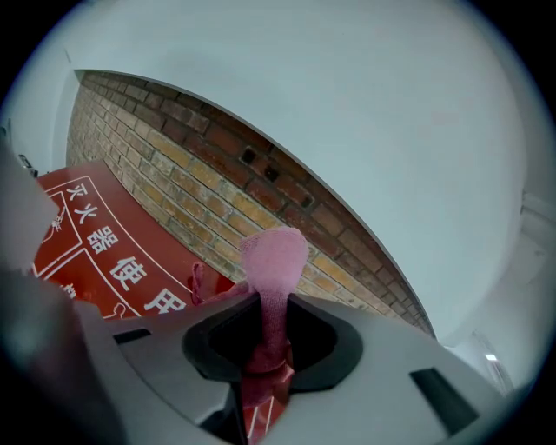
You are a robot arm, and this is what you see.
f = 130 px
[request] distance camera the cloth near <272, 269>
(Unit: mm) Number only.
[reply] 98
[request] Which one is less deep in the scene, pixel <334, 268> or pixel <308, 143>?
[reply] pixel <308, 143>
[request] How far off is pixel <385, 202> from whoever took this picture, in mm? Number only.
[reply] 189
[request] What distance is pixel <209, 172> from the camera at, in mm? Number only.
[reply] 339
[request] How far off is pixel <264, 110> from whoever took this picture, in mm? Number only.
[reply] 158
